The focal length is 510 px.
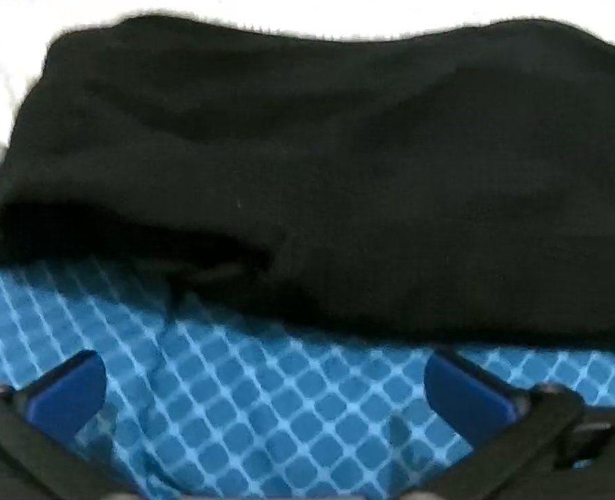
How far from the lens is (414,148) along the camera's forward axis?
24.2 centimetres

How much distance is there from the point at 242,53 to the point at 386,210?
13.4cm

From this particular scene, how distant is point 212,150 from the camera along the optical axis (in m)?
0.21

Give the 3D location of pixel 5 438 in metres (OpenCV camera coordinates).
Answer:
(-0.050, 0.032, 0.070)

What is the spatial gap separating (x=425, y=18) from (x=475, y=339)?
0.910 feet

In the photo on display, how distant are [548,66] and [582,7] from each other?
0.17 m

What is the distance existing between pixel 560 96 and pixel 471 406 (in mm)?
231

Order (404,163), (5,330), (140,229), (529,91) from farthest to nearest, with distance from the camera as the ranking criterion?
(529,91)
(404,163)
(5,330)
(140,229)

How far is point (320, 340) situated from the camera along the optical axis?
0.19 metres

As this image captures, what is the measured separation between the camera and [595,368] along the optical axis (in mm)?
179

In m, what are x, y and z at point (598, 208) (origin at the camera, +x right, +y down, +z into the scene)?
(0.142, -0.019, 0.218)

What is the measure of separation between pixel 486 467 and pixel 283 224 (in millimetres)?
118

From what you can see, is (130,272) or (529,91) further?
(529,91)

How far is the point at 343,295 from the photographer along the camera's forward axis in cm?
17.4

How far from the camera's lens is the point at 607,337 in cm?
18.0

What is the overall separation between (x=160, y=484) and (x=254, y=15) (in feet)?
1.07

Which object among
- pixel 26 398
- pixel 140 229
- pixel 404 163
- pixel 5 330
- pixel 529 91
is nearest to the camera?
pixel 26 398

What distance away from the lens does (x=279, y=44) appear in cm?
28.6

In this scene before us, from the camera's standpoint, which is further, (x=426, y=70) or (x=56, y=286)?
(x=426, y=70)

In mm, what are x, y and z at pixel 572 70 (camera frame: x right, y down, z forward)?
(175, -115, 286)

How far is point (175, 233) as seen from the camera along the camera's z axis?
6.43 inches

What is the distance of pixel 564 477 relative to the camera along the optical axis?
63mm

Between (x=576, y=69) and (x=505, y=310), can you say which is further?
(x=576, y=69)
